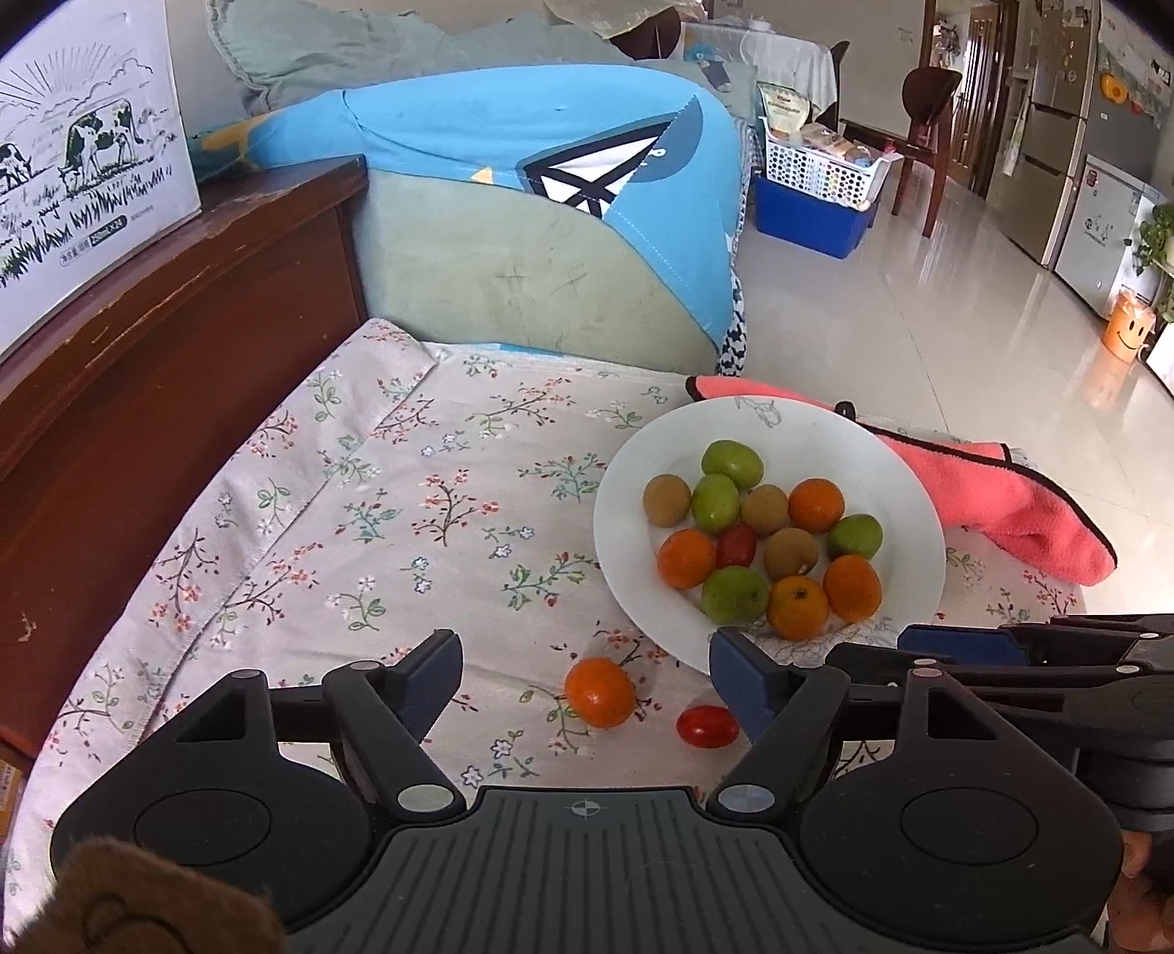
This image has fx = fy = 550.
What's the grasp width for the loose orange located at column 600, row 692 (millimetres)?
32 millimetres.

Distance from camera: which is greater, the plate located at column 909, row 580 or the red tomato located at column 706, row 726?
The plate.

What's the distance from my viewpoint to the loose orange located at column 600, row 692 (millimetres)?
218 millimetres.

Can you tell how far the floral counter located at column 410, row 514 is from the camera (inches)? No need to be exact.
13 inches.

